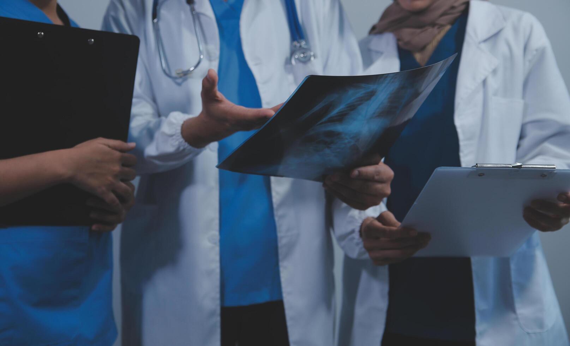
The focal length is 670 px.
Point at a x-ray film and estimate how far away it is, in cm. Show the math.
Pixel: (336, 124)
Endpoints: (221, 168), (455, 56)
Size in pixels = √((455 − 221)² + (168 − 56)²) = 259 px
Real size ≈ 37.0 cm
Depth = focal length × real size / size in pixels = 670 × 37.0 / 259 = 95.7 cm
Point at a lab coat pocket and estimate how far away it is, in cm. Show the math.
Pixel: (533, 289)
Endpoints: (527, 241), (538, 332)
Size in pixels = √((538 − 527)² + (332 − 241)²) = 92 px
Real size ≈ 17.2 cm
Depth = focal length × real size / size in pixels = 670 × 17.2 / 92 = 125.3 cm
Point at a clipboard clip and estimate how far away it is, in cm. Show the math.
Pixel: (514, 166)
Endpoints: (473, 166), (556, 166)
Size in pixels = 556 − 473 = 83 px
Real size ≈ 11.8 cm
Depth = focal length × real size / size in pixels = 670 × 11.8 / 83 = 95.3 cm
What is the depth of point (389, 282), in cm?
134.7
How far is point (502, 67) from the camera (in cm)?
135.4
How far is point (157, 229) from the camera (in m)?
1.21
